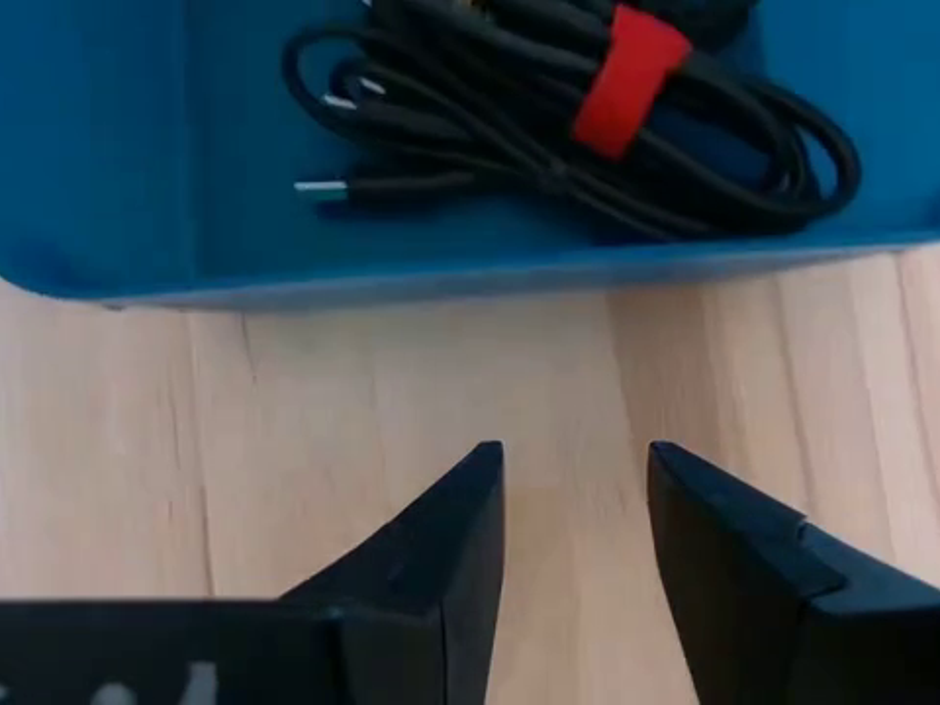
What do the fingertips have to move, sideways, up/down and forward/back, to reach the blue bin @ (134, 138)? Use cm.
left: 10.1, then up: 5.2, then forward: 5.8
